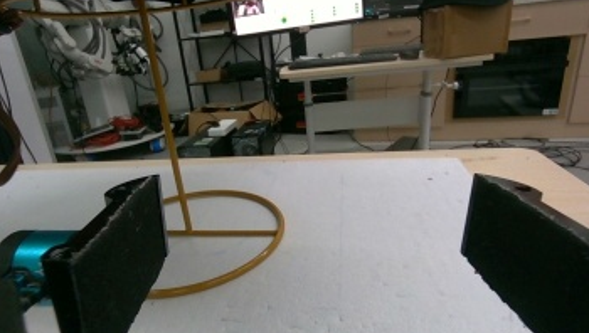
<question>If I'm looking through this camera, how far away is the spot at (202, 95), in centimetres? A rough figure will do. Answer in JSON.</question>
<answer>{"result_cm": 338}</answer>
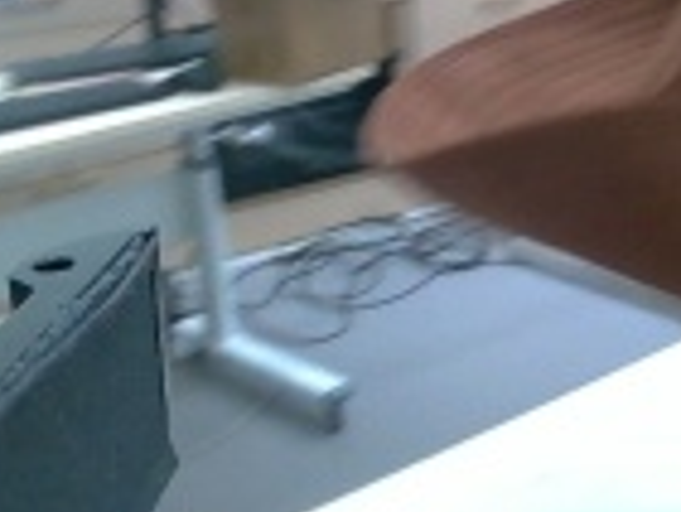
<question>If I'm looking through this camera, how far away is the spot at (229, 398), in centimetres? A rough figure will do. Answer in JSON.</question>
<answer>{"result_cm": 213}</answer>
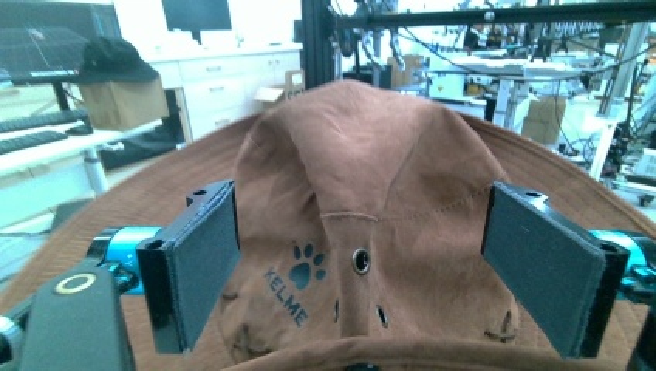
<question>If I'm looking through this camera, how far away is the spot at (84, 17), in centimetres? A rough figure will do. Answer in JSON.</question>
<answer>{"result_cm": 142}</answer>
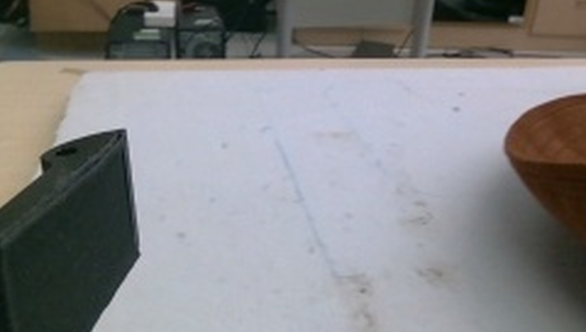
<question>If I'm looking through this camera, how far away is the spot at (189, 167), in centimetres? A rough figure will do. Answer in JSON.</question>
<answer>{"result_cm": 30}</answer>
